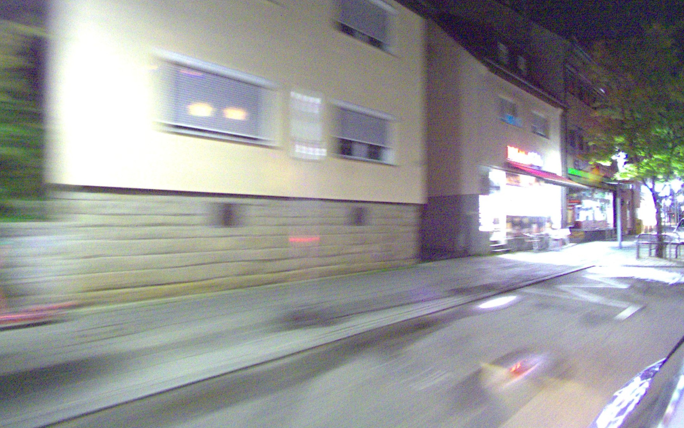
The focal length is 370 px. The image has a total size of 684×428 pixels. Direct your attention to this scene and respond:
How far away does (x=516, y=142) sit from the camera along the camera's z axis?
50.1ft

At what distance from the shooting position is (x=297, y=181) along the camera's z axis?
7925 mm

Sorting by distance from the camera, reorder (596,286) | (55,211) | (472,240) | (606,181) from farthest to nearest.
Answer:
(606,181), (472,240), (596,286), (55,211)

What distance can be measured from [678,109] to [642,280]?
890 cm

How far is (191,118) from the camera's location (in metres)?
6.56

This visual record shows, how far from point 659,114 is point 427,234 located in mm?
8499

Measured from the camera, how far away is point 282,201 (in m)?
7.75

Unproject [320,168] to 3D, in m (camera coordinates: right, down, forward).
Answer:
(-0.50, -1.00, 8.38)

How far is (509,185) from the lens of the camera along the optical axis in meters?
18.0

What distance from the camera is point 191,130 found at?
6.60 metres

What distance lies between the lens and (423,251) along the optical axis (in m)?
13.0

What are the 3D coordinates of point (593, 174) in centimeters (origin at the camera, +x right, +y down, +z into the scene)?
(1499, -226, 2217)

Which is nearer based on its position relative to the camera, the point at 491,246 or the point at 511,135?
the point at 491,246

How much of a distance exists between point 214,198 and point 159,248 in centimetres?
128

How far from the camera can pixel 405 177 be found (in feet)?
34.1

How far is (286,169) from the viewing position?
7.78 metres

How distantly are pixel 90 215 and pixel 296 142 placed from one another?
407 cm

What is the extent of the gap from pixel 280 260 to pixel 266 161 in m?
1.99

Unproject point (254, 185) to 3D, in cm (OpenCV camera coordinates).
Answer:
(-175, -55, 725)

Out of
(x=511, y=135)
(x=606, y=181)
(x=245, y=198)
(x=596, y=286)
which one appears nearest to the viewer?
(x=245, y=198)

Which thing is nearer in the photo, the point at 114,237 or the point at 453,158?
the point at 114,237

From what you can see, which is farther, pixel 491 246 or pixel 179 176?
pixel 491 246

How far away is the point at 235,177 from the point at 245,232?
1.05m
